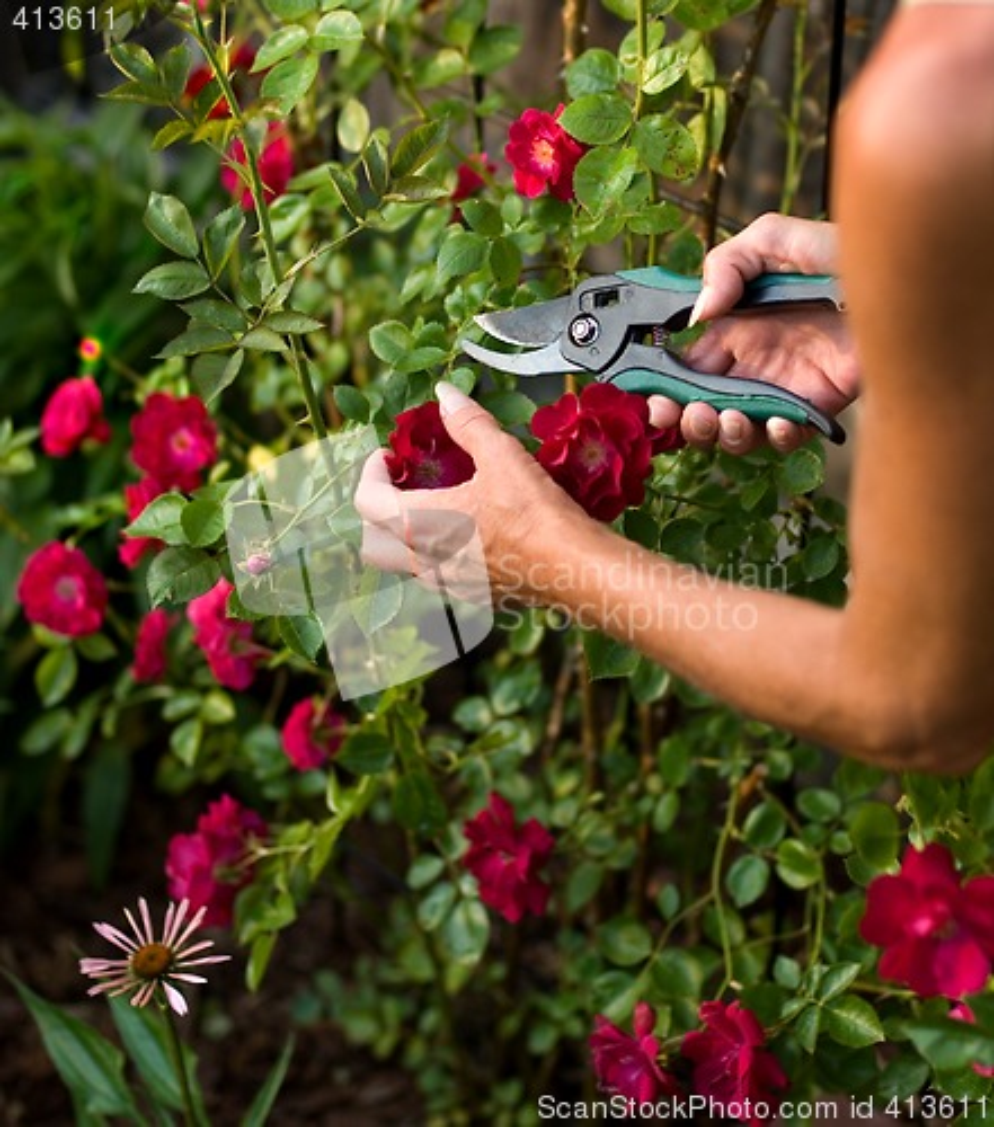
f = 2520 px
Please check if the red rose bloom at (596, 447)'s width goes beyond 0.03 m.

Yes

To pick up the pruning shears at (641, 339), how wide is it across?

About 0.07 m, judging by the image.

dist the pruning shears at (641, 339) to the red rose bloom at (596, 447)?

My estimate is 0.09 m.

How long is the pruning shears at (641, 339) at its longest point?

Approximately 0.20 m.

